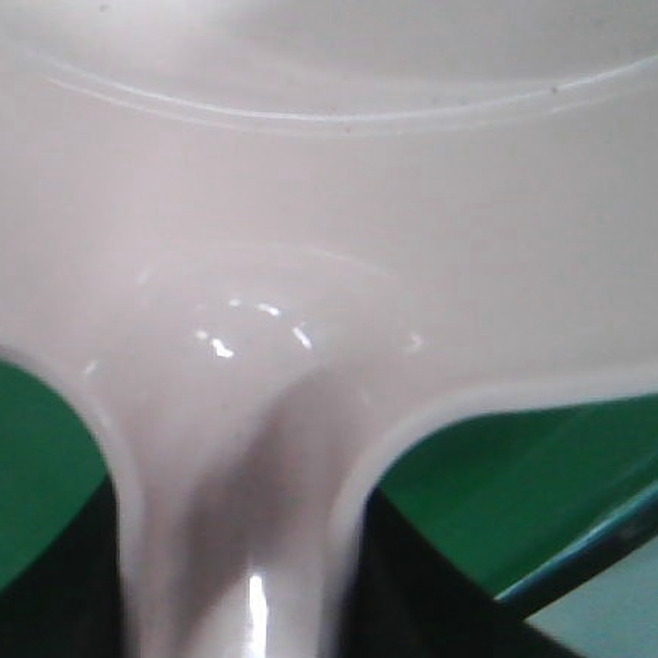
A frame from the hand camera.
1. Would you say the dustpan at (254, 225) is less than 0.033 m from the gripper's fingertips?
No
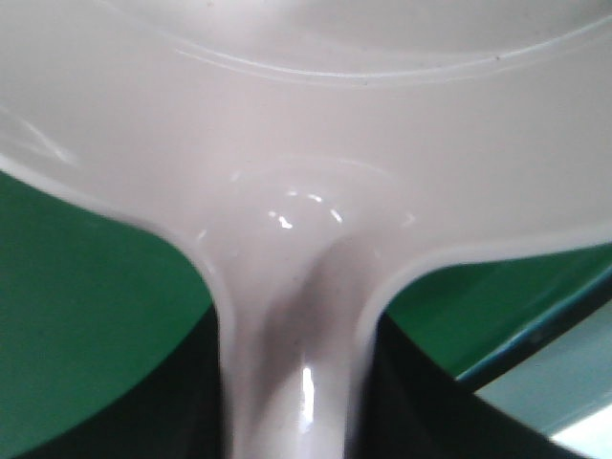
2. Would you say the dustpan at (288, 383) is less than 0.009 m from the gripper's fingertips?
No
